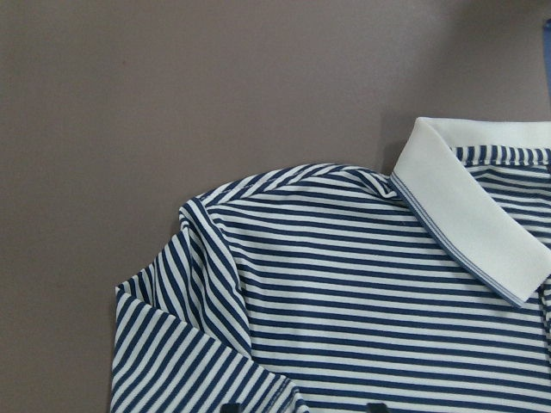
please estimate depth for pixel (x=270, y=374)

About 19.8 cm.

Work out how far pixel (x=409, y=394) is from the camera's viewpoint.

About 20.6 cm.

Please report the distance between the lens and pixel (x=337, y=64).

About 25.7 cm.

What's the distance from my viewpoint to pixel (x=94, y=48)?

About 24.6 cm.

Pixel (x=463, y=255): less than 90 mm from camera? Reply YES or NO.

NO.

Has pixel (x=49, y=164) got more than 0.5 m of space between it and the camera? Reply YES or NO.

NO.

